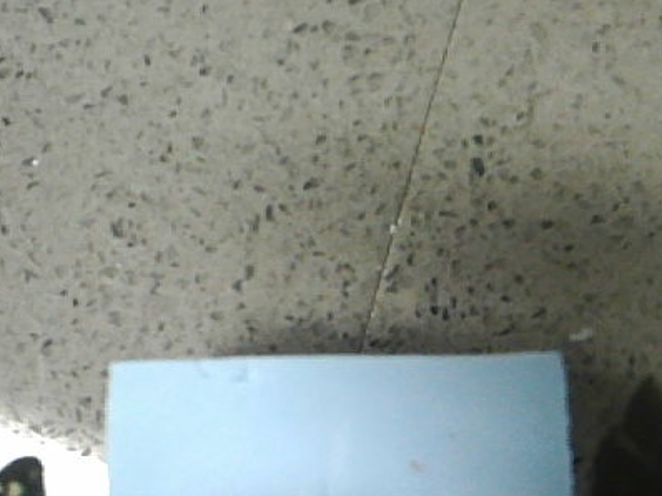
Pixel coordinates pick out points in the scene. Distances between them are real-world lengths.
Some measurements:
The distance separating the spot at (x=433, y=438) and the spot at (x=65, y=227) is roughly 102 mm.
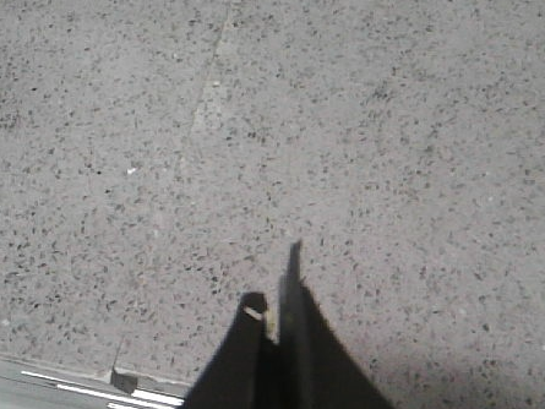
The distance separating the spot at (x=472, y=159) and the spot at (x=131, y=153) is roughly 152 mm.
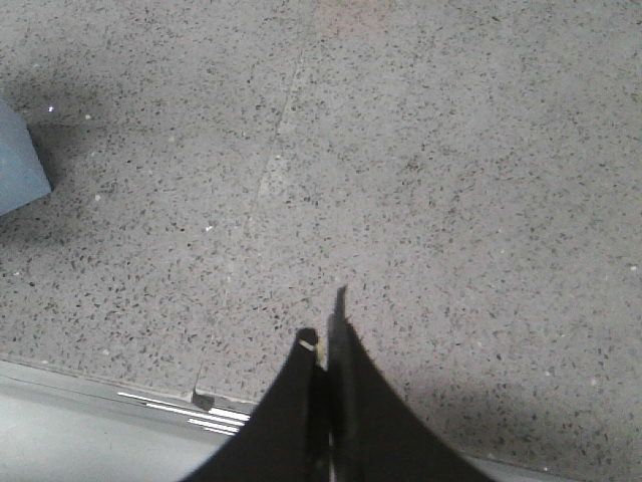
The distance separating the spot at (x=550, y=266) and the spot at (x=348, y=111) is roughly 144 mm.
